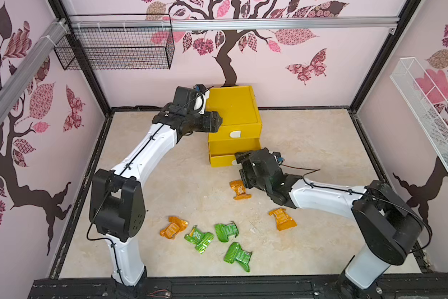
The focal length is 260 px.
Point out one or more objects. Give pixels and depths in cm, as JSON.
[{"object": "black wire basket", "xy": [89, 42], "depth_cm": 107.0}]
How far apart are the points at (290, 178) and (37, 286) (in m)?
0.816
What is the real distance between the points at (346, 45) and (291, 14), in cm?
27.2
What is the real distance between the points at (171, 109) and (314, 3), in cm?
63.8
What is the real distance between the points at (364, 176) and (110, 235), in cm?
91.9
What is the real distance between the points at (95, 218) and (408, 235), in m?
0.584
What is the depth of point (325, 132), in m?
1.152
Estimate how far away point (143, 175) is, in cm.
53.7
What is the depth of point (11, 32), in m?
0.705
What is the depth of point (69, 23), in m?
0.922
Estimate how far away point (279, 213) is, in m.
0.892
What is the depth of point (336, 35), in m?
1.011
